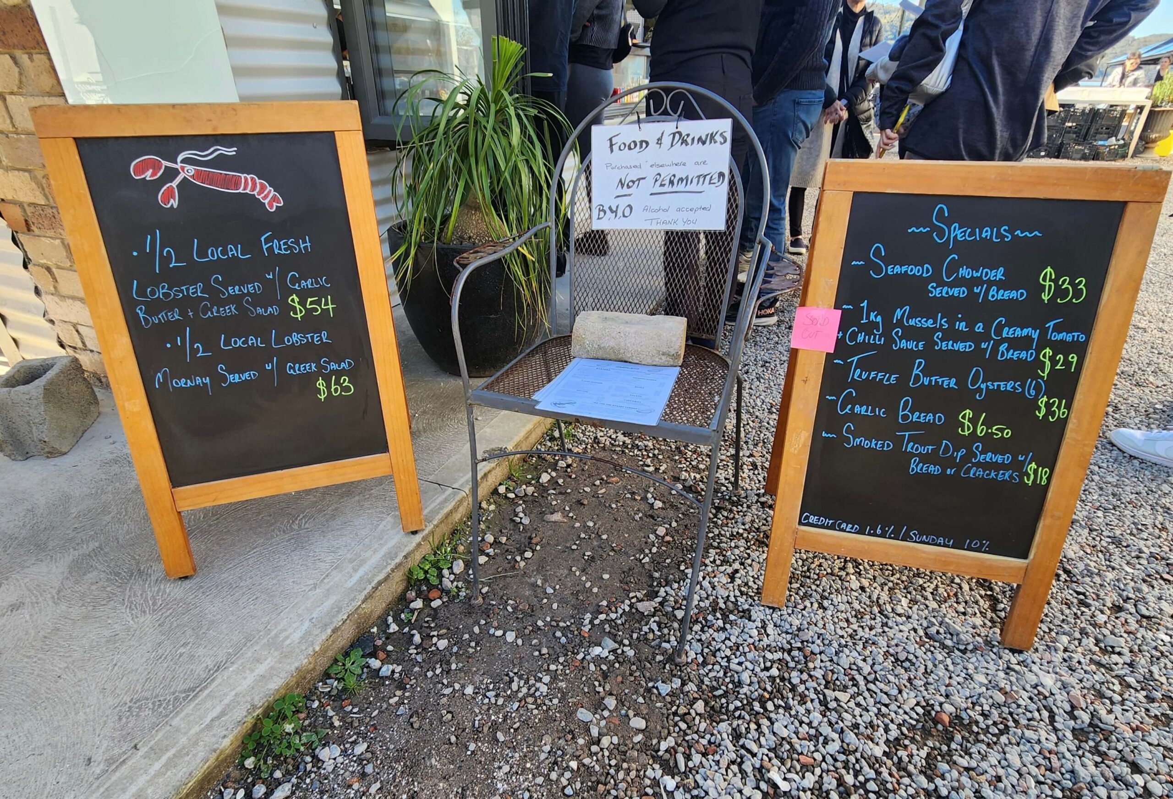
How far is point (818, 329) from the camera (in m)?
1.376
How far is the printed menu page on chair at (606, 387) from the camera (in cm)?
154.9
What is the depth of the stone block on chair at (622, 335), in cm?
174.7
